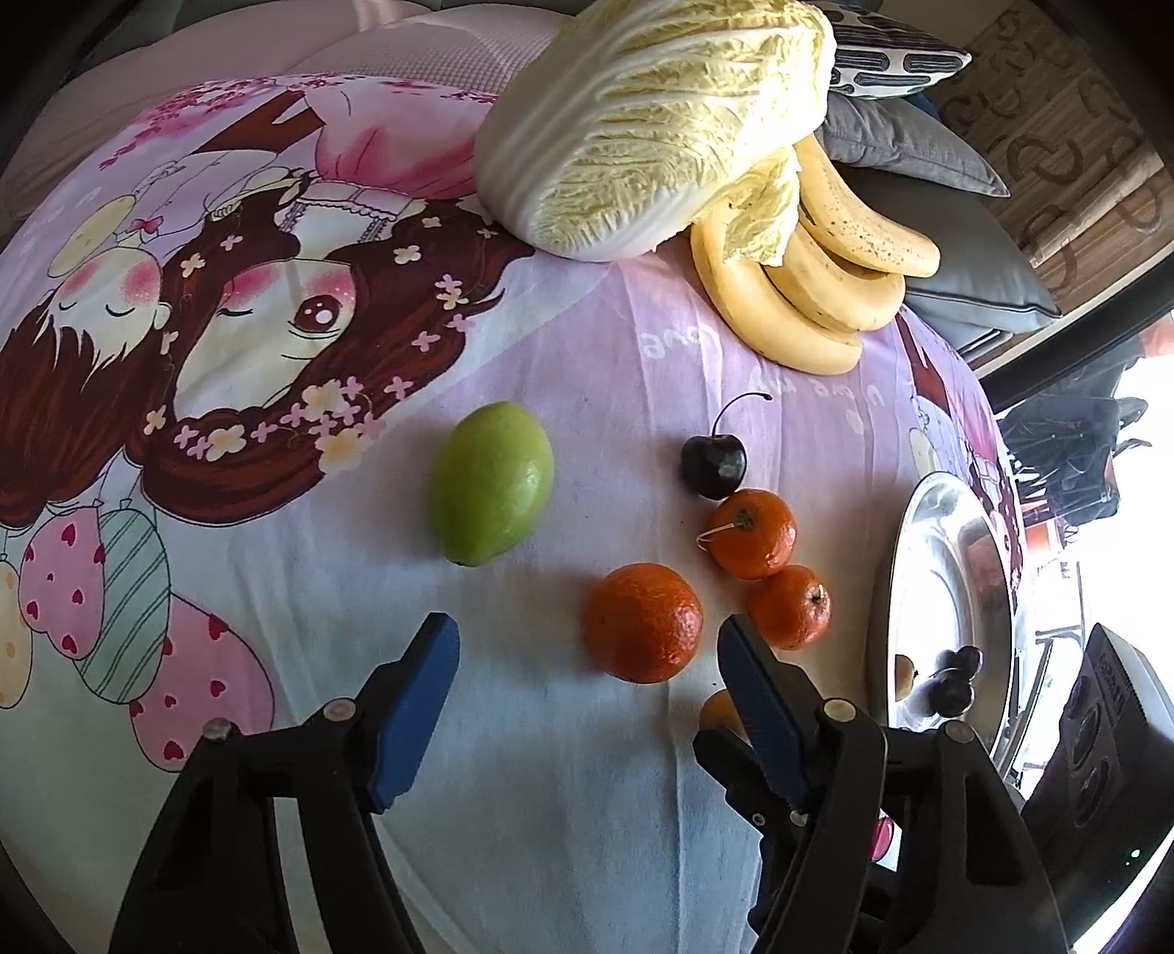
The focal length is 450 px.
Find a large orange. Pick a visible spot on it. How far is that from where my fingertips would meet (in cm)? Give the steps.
Where the fingertips would meet: pixel (584, 622), depth: about 13.1 cm
Large orange: pixel (642, 621), depth: about 13.1 cm
Ahead = object depth - fingertip depth = 13.1 - 13.1 = 0.0 cm
Right of the fingertips: about 1.7 cm
Down from the fingertips: about 0.0 cm
Distance = sqrt(ahead^2 + right^2 + down^2) = sqrt(0.0^2 + 1.7^2 + 0.0^2) = 1.7 cm
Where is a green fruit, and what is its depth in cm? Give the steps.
Pixel: (495, 468)
Opposite edges: (455, 563), (524, 408)
Apparent span = sqrt((524 - 455)^2 + (563 - 408)^2) = 170 px
Physical span: about 5.3 cm
Distance = focal length * physical span / apparent span = 450 * 5.3 / 170 = 14.0 cm
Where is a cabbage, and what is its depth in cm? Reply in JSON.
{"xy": [690, 140], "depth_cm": 11.6}
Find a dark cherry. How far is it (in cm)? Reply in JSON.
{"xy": [711, 461], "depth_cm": 17.3}
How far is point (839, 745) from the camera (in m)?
0.065
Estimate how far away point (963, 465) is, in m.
0.315
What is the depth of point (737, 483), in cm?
17.9
